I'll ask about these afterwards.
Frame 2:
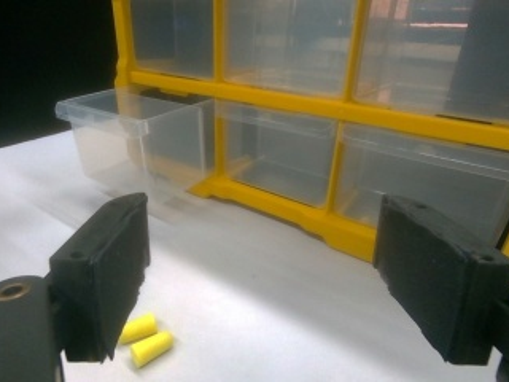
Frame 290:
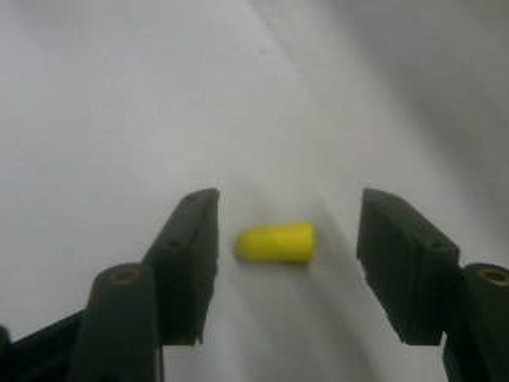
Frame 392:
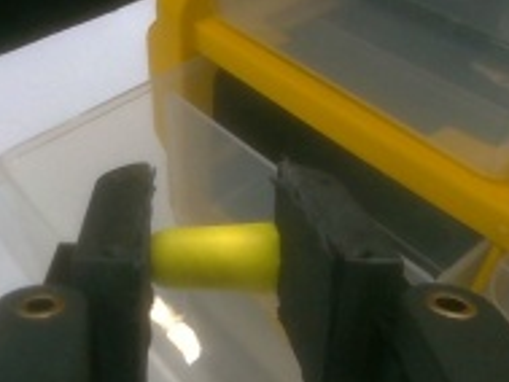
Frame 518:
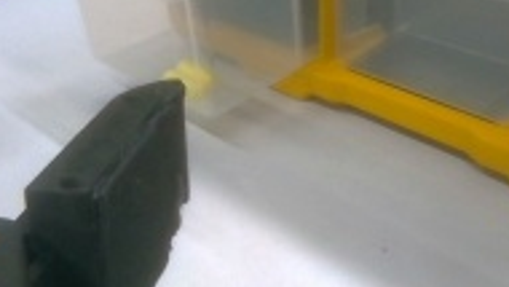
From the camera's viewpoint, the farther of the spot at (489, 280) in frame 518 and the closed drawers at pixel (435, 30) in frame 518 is the closed drawers at pixel (435, 30) in frame 518.
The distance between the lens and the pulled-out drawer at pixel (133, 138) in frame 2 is 28 centimetres.
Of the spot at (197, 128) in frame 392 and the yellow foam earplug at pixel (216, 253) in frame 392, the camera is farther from the spot at (197, 128) in frame 392.
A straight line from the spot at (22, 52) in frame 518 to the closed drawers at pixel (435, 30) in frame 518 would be 30 centimetres long.
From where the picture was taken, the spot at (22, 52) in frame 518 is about 44 centimetres away.
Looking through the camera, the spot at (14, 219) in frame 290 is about 12 centimetres away.
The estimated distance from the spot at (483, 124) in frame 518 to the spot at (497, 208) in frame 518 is 4 centimetres.
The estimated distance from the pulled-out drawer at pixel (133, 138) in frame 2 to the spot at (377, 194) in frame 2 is 20 centimetres.
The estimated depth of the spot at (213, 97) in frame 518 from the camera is 30 centimetres.
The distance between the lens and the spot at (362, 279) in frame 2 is 27 centimetres.
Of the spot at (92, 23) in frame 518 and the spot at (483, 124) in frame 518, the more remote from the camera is the spot at (92, 23) in frame 518.
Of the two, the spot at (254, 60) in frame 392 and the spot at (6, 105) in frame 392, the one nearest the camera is the spot at (254, 60) in frame 392.
